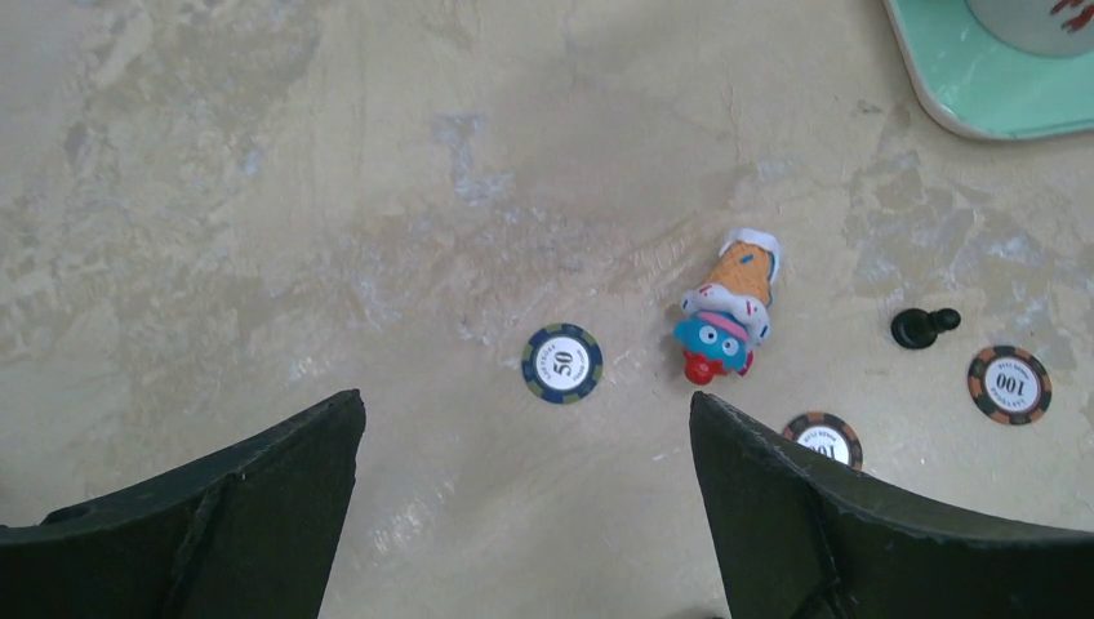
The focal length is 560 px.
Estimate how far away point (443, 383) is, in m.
0.274
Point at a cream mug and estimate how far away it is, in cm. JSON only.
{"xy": [1046, 26], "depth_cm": 30.6}
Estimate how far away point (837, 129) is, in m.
0.306
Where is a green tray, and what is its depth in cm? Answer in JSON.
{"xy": [1000, 93], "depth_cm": 30.8}
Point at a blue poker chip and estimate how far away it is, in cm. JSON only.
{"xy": [560, 360], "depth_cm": 27.5}
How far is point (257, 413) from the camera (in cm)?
27.0
